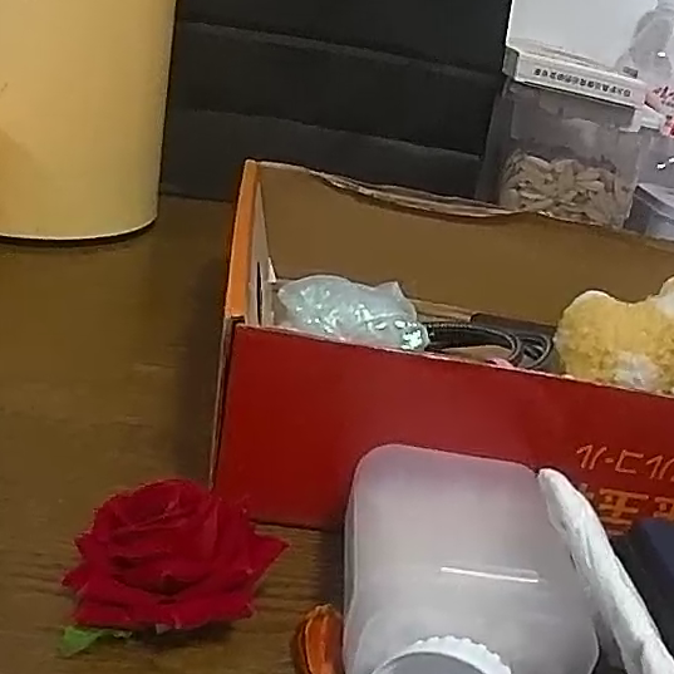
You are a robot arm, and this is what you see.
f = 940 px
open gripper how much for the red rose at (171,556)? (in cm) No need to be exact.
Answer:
6 centimeters
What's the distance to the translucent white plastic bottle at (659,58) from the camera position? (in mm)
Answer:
662 millimeters
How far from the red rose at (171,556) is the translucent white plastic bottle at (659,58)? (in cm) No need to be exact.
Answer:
66 centimeters
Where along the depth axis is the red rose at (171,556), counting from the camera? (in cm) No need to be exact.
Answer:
25 centimeters
